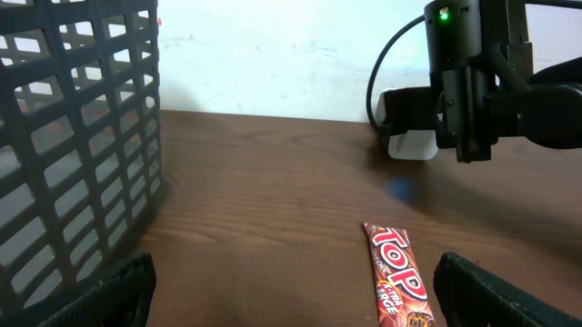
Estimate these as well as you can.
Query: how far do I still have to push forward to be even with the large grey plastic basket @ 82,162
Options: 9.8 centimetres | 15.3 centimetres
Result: 9.8 centimetres
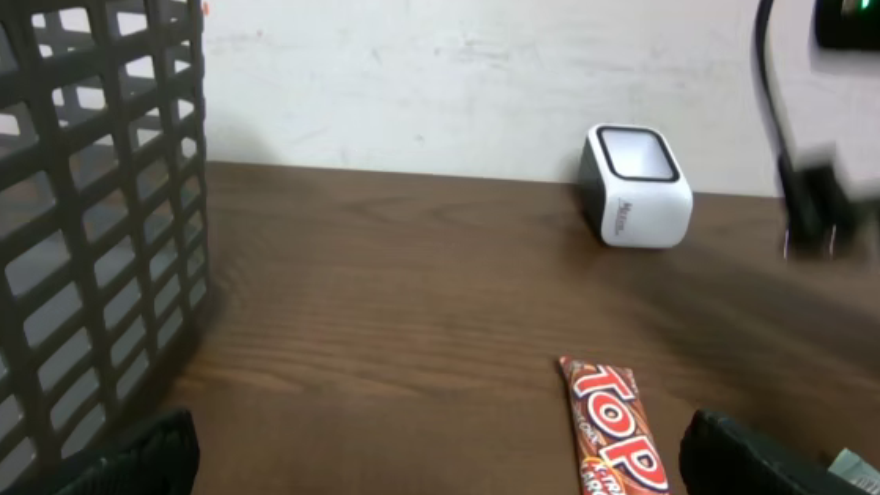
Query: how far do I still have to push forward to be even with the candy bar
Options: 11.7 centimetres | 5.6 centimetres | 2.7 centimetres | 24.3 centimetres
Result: 11.7 centimetres
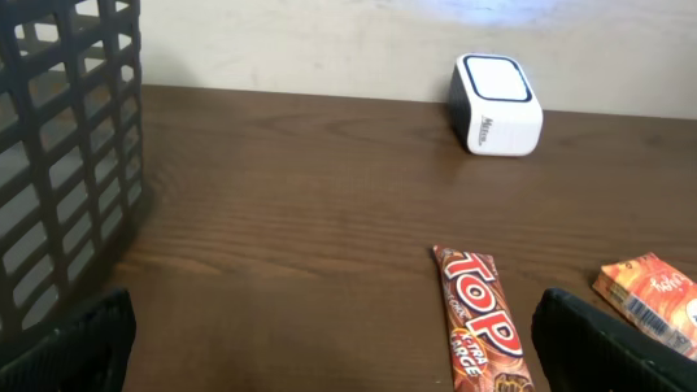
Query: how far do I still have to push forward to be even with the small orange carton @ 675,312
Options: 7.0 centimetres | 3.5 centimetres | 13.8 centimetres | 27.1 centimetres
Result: 13.8 centimetres
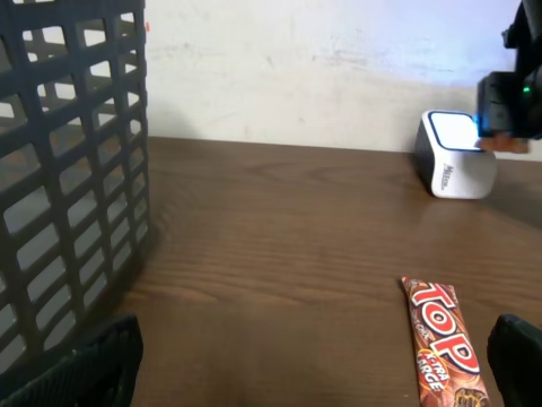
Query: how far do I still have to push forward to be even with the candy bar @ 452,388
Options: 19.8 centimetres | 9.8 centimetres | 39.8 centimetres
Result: 9.8 centimetres
